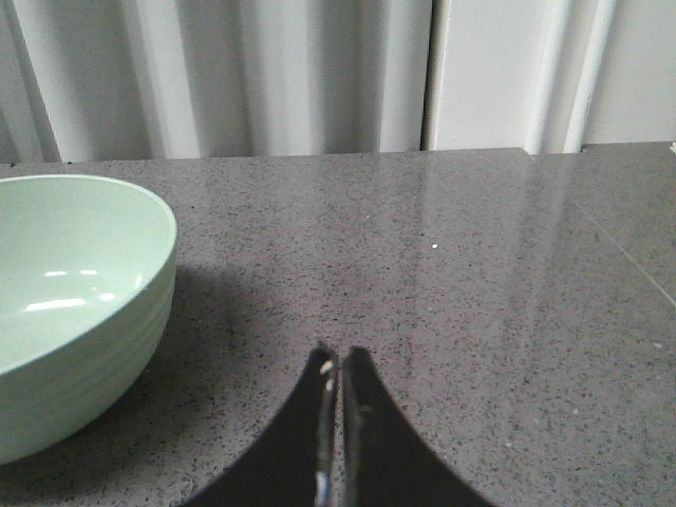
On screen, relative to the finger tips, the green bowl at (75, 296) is higher.
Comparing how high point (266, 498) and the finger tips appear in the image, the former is lower.
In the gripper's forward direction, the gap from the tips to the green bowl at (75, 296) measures 23.0 cm.
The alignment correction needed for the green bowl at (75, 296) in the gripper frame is 18.3 cm to the left and 9.1 cm down.
